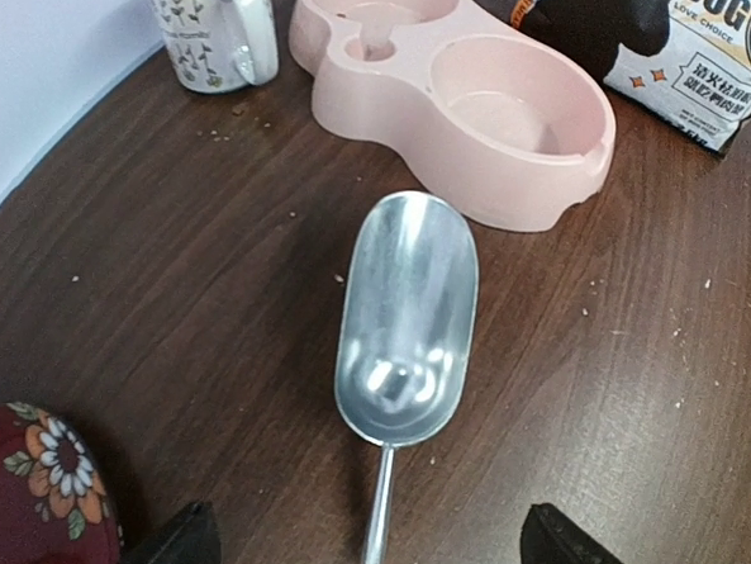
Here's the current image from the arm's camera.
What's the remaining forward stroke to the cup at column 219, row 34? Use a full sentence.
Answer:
The axial distance from the jaws to the cup at column 219, row 34 is 9.2 inches.
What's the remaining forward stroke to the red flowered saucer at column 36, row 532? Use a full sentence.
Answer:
The axial distance from the jaws to the red flowered saucer at column 36, row 532 is 1.6 inches.
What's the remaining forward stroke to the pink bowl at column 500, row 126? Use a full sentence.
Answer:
The axial distance from the jaws to the pink bowl at column 500, row 126 is 10.1 inches.
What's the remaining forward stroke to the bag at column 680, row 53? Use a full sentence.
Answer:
The axial distance from the jaws to the bag at column 680, row 53 is 9.3 inches.
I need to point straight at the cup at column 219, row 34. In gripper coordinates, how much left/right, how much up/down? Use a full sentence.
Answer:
The alignment correction needed for the cup at column 219, row 34 in the gripper's frame is 4.1 inches to the left and 6.3 inches up.
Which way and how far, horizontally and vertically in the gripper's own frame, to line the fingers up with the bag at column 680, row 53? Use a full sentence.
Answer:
To center the bag at column 680, row 53 on the tool axis, the gripper moves 9.7 inches to the right and 7.0 inches up.
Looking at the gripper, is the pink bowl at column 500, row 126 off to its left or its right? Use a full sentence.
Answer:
To line up with the pink bowl at column 500, row 126, the gripper must shift right.
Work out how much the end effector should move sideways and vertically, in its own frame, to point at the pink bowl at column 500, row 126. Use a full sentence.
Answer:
To line the gripper up with the pink bowl at column 500, row 126 in its own frame, it should move 3.8 inches to the right and 3.7 inches up.
